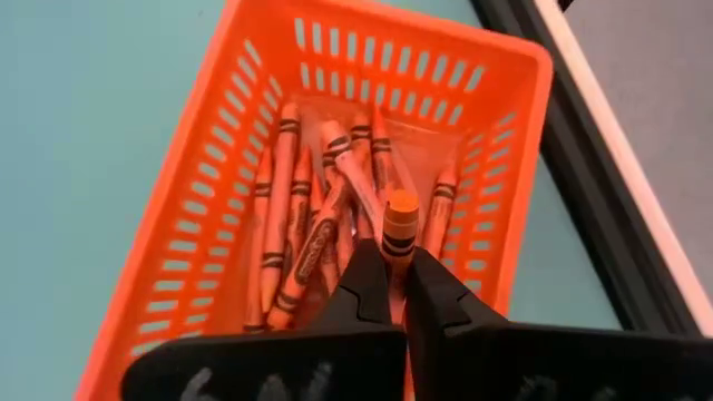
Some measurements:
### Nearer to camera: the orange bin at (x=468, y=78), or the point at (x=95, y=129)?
the orange bin at (x=468, y=78)

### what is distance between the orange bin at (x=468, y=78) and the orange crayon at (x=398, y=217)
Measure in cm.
roughly 8.5 centimeters

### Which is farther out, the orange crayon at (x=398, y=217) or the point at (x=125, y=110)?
the point at (x=125, y=110)

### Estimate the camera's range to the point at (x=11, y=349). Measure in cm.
roughly 15.5 centimeters

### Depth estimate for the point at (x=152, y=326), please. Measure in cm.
roughly 12.5 centimeters

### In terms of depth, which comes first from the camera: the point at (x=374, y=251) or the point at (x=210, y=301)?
the point at (x=374, y=251)

